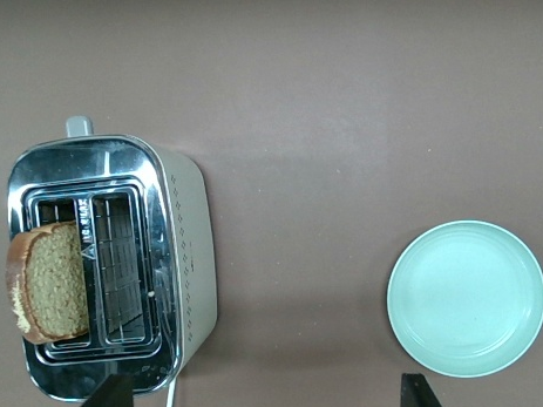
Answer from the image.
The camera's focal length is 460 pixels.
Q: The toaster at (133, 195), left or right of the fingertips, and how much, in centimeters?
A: left by 14.0
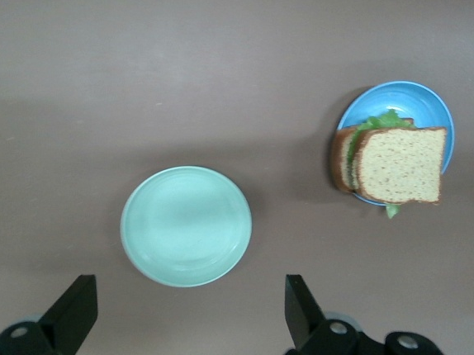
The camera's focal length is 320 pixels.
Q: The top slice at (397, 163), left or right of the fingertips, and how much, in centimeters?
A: right by 27.1
